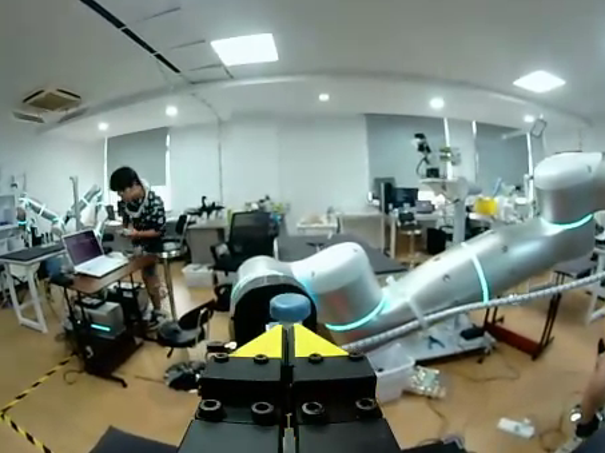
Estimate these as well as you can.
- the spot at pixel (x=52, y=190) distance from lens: 3.532 m
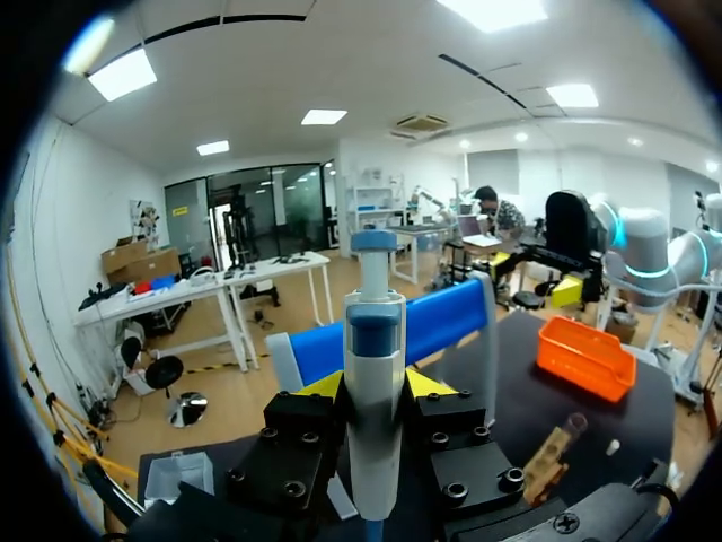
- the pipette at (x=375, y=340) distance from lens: 0.092 m
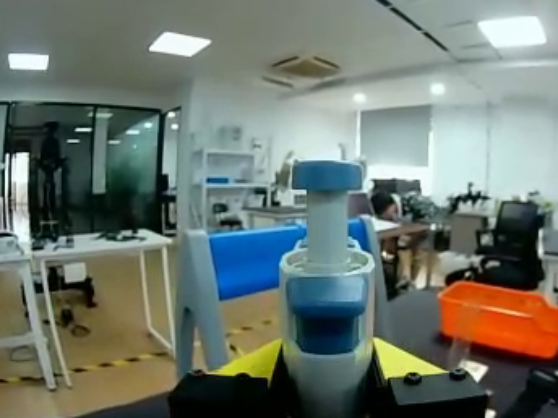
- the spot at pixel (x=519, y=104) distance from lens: 4.135 m
